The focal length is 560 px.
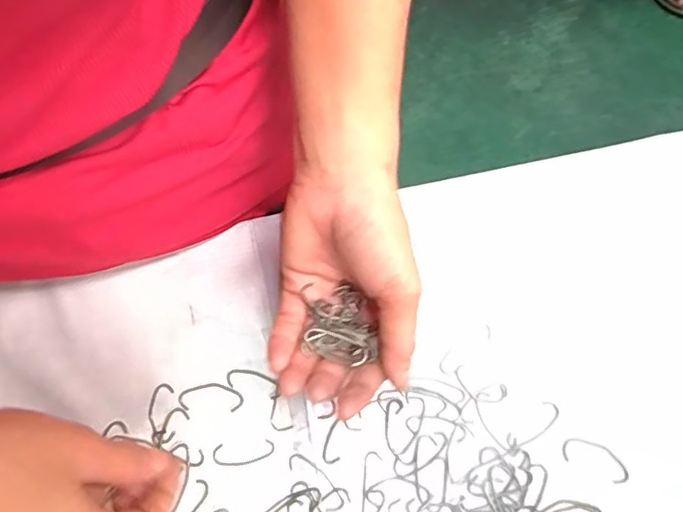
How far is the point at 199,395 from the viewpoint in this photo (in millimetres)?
337

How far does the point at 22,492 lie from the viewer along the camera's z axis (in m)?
0.21

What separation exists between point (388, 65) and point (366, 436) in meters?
0.21

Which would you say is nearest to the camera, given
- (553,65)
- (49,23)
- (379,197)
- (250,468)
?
(49,23)

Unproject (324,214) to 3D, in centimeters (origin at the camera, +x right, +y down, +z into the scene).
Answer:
(-0.9, -2.0, 27.3)

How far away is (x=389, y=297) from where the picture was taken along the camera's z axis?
267 mm

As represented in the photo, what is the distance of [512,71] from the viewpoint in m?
1.26

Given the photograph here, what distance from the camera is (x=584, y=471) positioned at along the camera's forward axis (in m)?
0.33

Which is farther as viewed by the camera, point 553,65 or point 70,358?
point 553,65

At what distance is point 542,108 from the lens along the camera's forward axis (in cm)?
122.6

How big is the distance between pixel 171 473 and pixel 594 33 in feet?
4.36

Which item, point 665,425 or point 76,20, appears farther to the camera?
point 665,425

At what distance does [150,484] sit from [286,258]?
130 millimetres

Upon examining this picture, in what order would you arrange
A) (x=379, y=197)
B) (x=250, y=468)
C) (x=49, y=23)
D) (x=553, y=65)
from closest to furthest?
(x=49, y=23), (x=379, y=197), (x=250, y=468), (x=553, y=65)

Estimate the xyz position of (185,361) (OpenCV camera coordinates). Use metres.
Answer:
(-0.096, 0.065, 0.341)

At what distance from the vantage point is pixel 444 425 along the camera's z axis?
336 mm

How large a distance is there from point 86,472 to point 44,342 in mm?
141

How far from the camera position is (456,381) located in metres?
0.34

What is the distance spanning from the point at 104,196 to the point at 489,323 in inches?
9.19

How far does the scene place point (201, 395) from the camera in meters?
0.34

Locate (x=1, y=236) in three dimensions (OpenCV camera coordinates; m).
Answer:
(-0.165, -0.010, 0.264)

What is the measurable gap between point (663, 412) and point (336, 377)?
204 millimetres

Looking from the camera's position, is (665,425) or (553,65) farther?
(553,65)
